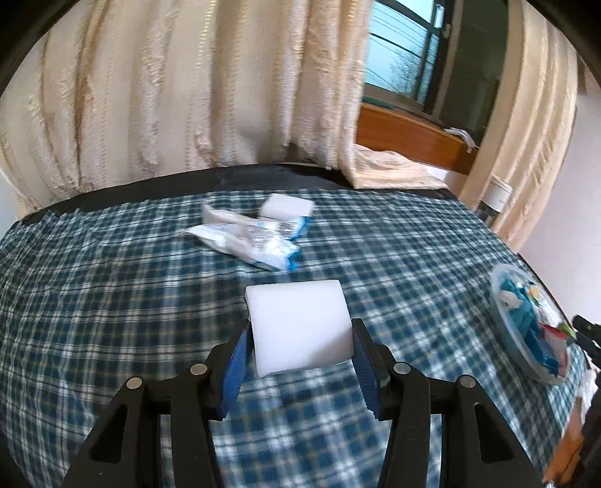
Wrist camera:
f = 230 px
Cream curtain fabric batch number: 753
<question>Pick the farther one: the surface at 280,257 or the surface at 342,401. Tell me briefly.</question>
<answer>The surface at 280,257 is the farther one.</answer>
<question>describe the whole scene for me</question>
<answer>A two-jaw black gripper reaches over a table covered in a dark blue-green and white plaid cloth, with a white block at its fingertips. Further back are a crumpled white and blue plastic wrapper and another white block, and a clear container with mixed items sits on the right. Cream curtains hang behind the table, with a window at the upper right.</answer>
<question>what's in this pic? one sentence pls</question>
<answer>A black robot gripper with a white block between its fingers over a plaid-covered table, with a plastic wrapper, another white block and a container of items around it.</answer>
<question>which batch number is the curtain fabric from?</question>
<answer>The curtain fabric is from batch 753.</answer>
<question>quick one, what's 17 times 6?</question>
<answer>It's 102</answer>
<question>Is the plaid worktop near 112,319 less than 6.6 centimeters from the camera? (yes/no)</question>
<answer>No</answer>
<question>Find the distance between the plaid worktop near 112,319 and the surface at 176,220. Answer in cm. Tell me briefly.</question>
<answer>Close to 16.2 centimeters.</answer>
